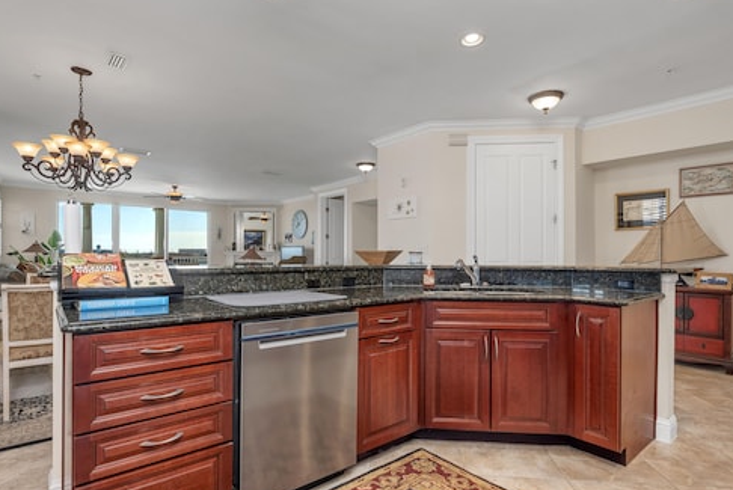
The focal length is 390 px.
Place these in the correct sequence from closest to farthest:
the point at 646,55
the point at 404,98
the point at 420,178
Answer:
the point at 646,55 → the point at 404,98 → the point at 420,178

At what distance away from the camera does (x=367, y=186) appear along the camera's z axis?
760 cm

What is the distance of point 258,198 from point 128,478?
30.7 ft

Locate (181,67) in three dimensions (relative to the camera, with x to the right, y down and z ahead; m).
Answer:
(-1.46, -1.40, 3.14)

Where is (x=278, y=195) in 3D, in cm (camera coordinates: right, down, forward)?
(-219, -122, 980)

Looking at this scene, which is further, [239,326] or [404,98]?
[404,98]

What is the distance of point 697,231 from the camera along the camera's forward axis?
13.4ft

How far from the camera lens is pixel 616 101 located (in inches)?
148

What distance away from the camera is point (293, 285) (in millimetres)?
2565

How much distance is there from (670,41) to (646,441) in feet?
8.60

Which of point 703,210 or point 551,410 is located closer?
point 551,410

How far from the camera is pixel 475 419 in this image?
2.34 metres

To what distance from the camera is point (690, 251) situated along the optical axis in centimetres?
412

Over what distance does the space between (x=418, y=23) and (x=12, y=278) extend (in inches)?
218

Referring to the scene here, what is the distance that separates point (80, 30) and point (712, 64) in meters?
4.52

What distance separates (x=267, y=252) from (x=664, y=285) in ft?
31.6

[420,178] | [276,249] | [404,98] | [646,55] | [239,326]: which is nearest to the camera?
[239,326]

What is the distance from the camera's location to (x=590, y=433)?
7.19 ft

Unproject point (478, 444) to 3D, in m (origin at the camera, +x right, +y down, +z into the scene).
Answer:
(0.69, 1.23, 2.40)

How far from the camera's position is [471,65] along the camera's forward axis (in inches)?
122

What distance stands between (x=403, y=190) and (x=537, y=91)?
179cm

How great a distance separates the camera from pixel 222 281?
90.5 inches

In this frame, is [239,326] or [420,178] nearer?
[239,326]
